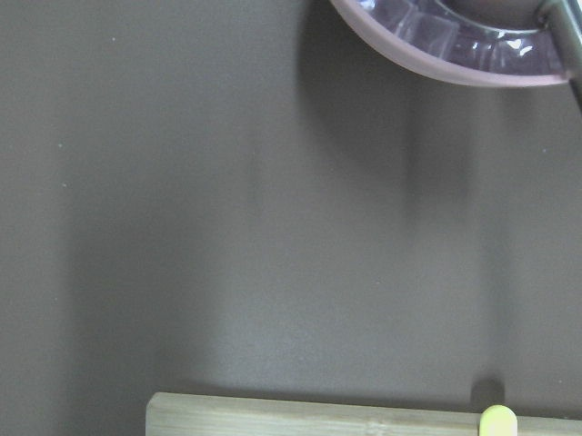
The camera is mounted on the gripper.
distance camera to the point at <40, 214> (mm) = 273
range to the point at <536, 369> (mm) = 274
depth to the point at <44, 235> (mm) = 274
